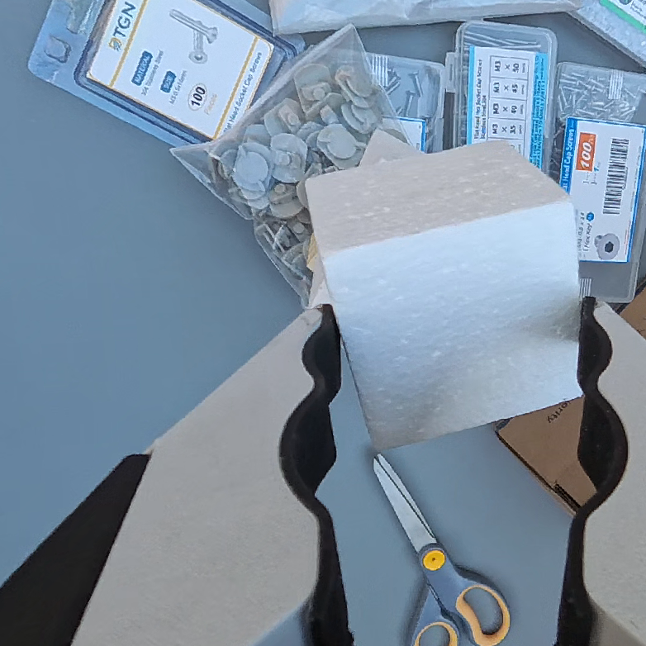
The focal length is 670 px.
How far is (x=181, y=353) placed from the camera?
430 millimetres

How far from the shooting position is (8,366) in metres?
0.421

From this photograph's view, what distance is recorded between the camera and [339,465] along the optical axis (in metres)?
0.460

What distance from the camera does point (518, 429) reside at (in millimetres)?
433

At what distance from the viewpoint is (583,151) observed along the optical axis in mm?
413

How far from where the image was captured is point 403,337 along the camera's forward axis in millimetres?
137

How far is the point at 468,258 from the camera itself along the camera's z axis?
12.9cm

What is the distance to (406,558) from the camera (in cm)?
48.2

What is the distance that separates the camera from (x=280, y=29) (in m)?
0.374
